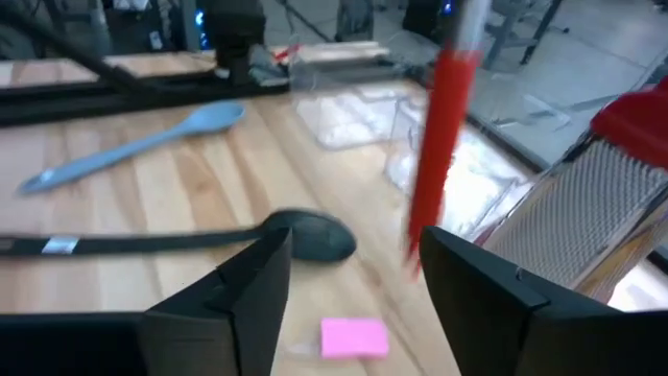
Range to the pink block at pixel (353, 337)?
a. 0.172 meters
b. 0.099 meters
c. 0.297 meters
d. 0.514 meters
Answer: c
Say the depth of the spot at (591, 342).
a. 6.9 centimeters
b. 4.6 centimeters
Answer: b
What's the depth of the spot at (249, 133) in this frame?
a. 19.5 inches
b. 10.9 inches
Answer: a
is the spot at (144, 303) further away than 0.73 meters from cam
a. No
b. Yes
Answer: a
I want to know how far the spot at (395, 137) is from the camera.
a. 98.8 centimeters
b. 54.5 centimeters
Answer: b
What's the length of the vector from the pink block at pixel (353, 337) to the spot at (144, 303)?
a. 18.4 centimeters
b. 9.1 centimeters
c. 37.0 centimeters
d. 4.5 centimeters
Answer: a
